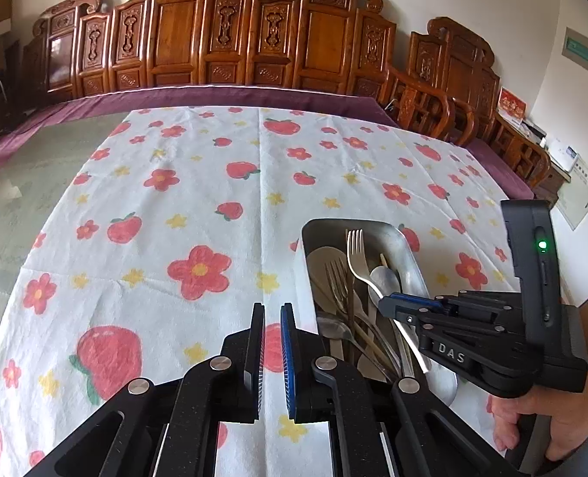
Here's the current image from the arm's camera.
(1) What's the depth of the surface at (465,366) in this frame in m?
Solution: 0.115 m
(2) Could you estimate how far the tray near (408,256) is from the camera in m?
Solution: 0.274 m
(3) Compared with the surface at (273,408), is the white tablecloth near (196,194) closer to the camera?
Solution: no
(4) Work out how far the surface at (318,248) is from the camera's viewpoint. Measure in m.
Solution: 0.281 m
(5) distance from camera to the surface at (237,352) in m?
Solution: 0.087 m
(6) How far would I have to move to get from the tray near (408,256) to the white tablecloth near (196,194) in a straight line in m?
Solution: 0.287 m
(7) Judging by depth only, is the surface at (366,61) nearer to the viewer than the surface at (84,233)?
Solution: no
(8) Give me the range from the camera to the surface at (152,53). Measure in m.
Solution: 0.907 m
